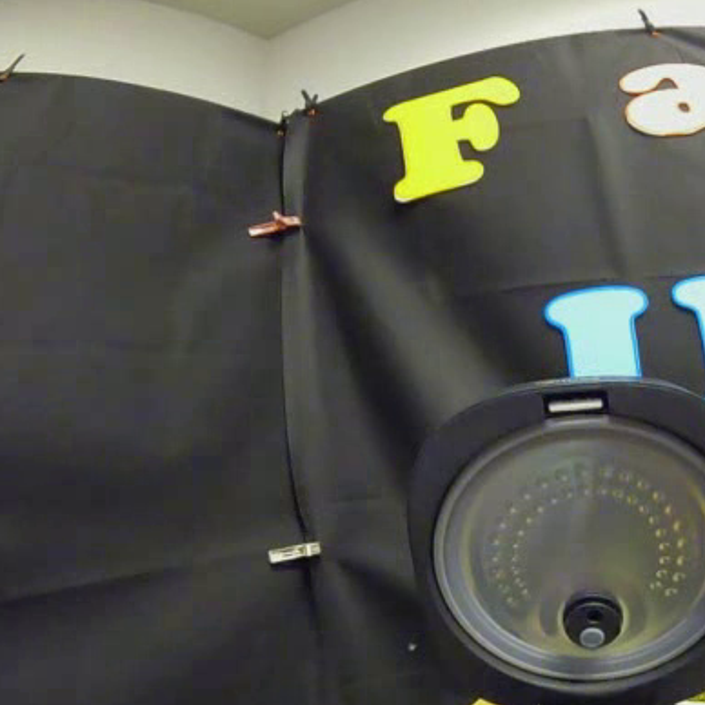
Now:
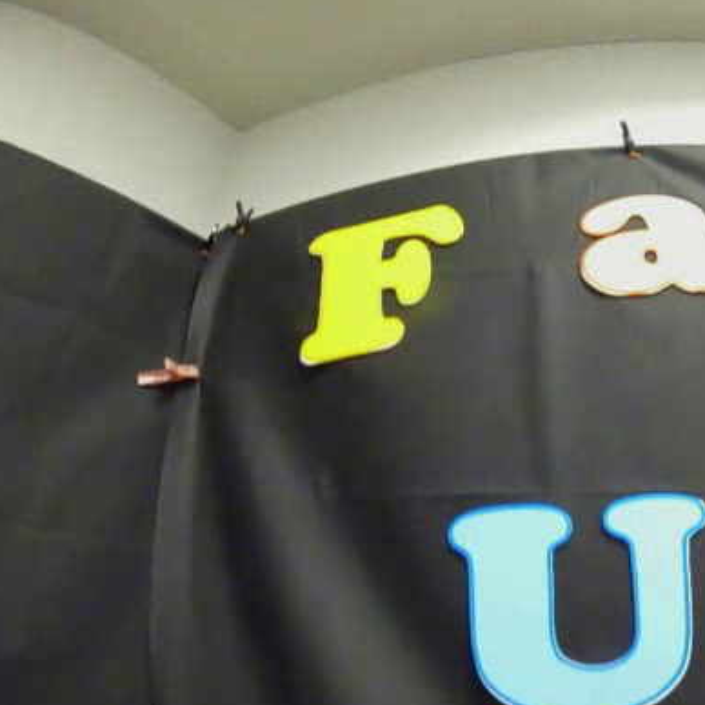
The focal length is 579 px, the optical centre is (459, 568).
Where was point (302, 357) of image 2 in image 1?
[396, 196]
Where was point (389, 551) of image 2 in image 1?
[495, 333]
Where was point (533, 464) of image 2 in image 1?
[609, 257]
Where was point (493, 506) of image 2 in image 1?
[580, 289]
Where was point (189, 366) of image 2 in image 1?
[292, 216]
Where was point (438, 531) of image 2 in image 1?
[536, 312]
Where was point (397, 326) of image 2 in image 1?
[476, 166]
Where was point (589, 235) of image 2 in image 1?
[628, 93]
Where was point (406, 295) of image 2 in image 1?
[479, 143]
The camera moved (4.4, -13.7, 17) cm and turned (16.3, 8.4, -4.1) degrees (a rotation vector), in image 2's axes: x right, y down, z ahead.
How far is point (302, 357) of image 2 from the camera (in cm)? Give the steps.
Same point in image 1: (396, 196)
Lens distortion: too large to triangulate
Depth by eye ≈ 87.2 cm
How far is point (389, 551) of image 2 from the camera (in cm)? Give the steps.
Same point in image 1: (495, 333)
Lens distortion: too large to triangulate
Depth by eye ≈ 77.6 cm
